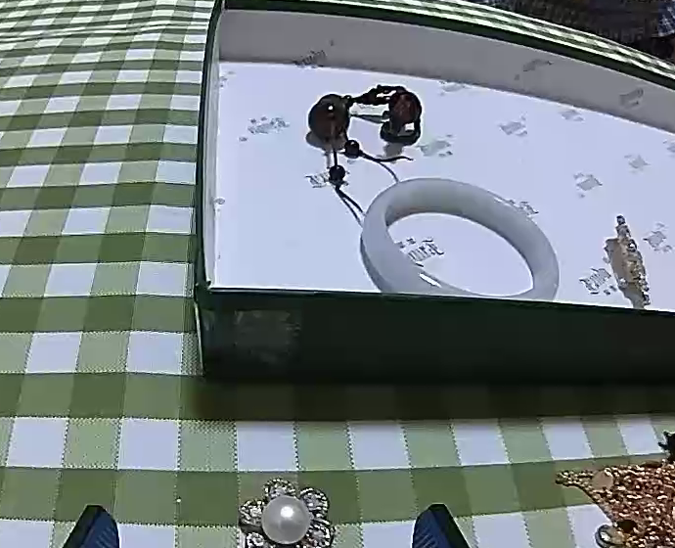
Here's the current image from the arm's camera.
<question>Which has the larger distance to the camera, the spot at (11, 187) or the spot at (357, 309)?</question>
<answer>spot at (11, 187)</answer>
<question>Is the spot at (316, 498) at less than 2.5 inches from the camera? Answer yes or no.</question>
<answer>No.</answer>
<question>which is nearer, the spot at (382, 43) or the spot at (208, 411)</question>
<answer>spot at (208, 411)</answer>
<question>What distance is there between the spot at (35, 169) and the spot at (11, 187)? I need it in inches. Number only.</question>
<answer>0.5</answer>
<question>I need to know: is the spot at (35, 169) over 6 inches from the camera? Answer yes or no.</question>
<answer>Yes.</answer>
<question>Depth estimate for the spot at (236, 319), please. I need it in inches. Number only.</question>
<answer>5.3</answer>
